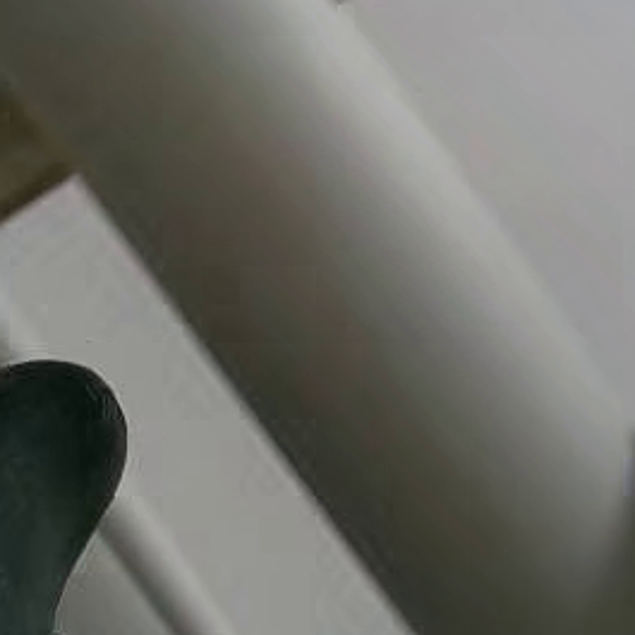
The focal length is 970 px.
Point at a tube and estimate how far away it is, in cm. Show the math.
Position in the image: (271, 281)
Edges: (229, 377), (477, 201)
Size in the image = √((477 − 229)² + (377 − 201)²) = 304 px
Physical size ≈ 2.7 cm
Distance from the camera = focal length × physical size / size in the image = 970 × 2.7 / 304 = 8.6 cm
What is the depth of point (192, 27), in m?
0.08
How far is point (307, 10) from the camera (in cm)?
8.2
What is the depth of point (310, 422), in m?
0.08
